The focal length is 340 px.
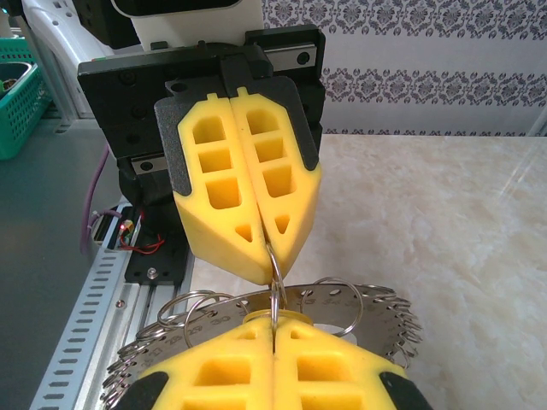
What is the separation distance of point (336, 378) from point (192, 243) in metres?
0.067

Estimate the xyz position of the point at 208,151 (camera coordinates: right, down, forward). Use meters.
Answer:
(-0.022, -0.019, 0.113)

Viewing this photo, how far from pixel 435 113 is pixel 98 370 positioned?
75.3 centimetres

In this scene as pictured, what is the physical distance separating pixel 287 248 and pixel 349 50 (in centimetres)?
62.2

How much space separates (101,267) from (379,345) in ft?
1.277

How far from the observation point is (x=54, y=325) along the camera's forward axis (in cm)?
36.9

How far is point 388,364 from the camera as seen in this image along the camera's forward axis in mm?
66

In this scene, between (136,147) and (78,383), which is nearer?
(136,147)

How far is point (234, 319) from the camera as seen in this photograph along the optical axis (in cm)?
12.5

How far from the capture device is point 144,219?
1.422 feet

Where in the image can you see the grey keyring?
(363, 312)

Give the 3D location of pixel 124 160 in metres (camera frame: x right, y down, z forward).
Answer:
(-0.069, -0.023, 0.155)

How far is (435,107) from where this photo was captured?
0.715 m

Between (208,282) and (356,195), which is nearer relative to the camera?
(208,282)

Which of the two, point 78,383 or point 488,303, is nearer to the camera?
point 78,383

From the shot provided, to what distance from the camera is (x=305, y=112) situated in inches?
6.67

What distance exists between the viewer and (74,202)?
505 millimetres

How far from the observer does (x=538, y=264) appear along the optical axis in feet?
1.483
